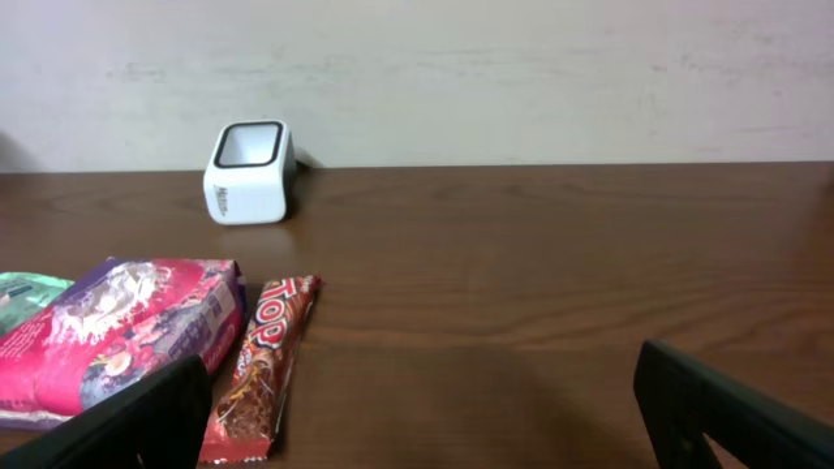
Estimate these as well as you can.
<question>how far do I still have to push forward to be even with the teal wrapper packet at (30,291)</question>
<answer>20.8cm</answer>
<question>Which way to the teal wrapper packet at (30,291) from the tool tip, left or right?</question>
<answer>left</answer>
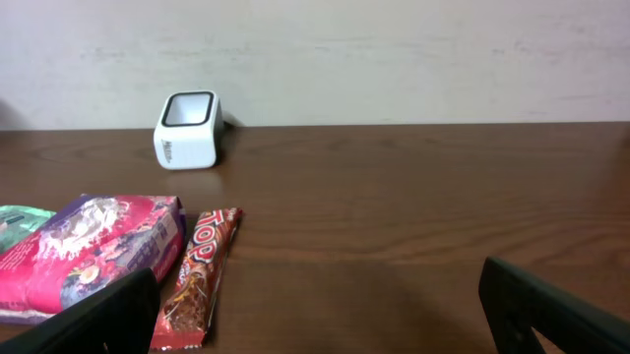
<question>how far do I still have to push forward to be even with the teal wrapper packet at (23,219)</question>
<answer>20.8cm</answer>
<question>Which way to the teal wrapper packet at (23,219) from the tool tip, left or right?</question>
<answer>left</answer>
